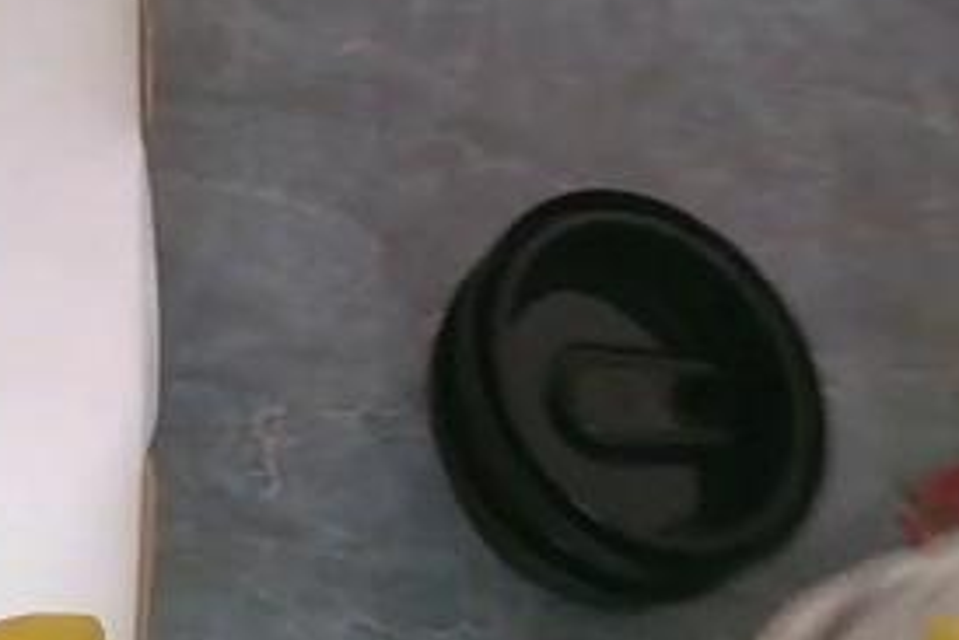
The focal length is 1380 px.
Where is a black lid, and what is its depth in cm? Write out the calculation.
Position in the image: (624, 375)
Endpoints: (512, 228), (729, 575)
Size in pixels = sqrt((729 - 512)^2 + (575 - 228)^2) = 409 px
Real size ≈ 8.7 cm
Depth = focal length * real size / size in pixels = 1380 * 8.7 / 409 = 29.4 cm
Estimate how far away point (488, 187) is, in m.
0.394
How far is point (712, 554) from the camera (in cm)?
28.9
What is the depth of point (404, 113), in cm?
39.7
